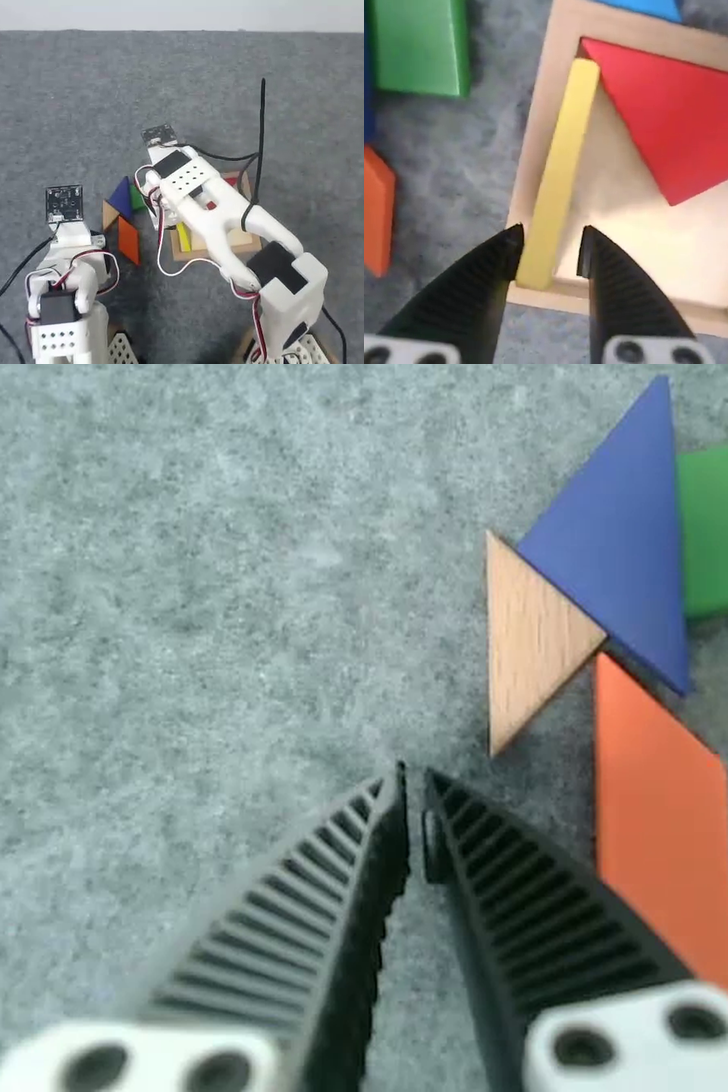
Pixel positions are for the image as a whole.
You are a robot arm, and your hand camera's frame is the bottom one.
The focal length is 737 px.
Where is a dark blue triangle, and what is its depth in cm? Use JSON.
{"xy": [624, 532], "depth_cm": 13.6}
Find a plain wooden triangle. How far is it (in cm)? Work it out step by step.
Pixel: (535, 638)
Edge pixels: (487, 643), (604, 641)
Size in the image = sqrt((604 - 487)^2 + (643 - 641)^2) = 117 px
Actual size ≈ 2.2 cm
Distance = focal length * actual size / size in the image = 737 * 2.2 / 117 = 13.9 cm
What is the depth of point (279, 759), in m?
0.140
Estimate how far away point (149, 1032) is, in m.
0.072
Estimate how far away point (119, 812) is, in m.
0.137
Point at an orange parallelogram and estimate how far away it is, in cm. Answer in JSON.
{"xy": [665, 817], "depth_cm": 12.8}
